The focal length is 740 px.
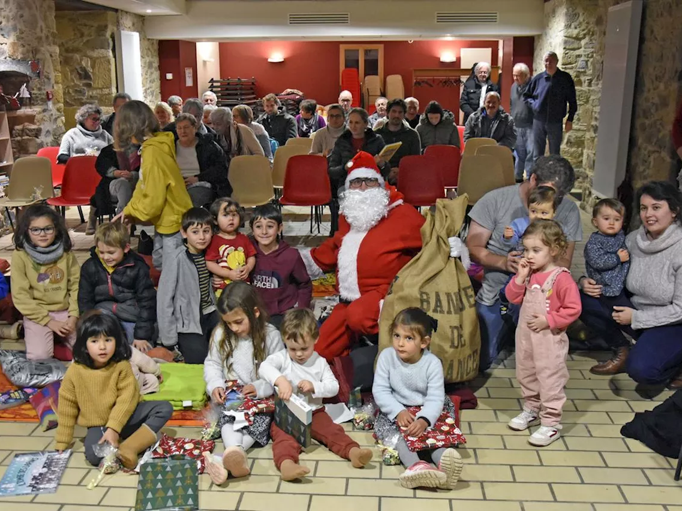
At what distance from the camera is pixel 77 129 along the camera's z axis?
818 centimetres

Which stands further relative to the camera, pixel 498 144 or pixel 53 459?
pixel 498 144

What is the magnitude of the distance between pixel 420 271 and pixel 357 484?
3.62 feet

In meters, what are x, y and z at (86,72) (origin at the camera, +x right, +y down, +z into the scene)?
(-3.89, -2.80, 11.24)

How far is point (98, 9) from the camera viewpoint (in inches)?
431

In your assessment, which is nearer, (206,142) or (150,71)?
(206,142)

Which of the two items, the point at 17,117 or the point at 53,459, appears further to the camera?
the point at 17,117

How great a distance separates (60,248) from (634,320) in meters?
3.32

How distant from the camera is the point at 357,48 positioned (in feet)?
54.0

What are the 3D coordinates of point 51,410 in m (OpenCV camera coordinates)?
(-1.47, 0.79, 3.74)

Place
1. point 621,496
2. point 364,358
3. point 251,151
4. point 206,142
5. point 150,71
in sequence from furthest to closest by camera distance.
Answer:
point 150,71 → point 251,151 → point 206,142 → point 364,358 → point 621,496

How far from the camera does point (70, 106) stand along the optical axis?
11337mm

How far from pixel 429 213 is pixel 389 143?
13.2 ft

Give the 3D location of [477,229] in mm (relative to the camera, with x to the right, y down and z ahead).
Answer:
(816, -155, 4422)

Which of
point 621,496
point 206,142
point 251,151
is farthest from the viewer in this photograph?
point 251,151

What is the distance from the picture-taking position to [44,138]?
30.2 feet

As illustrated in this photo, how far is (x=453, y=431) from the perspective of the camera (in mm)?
3300

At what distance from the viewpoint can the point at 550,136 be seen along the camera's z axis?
9.45 metres

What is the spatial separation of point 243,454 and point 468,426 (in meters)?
1.17

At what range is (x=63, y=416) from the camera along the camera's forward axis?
131 inches

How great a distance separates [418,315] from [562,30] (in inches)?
337

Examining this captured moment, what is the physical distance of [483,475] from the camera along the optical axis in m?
3.25

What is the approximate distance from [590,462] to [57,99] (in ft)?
27.5
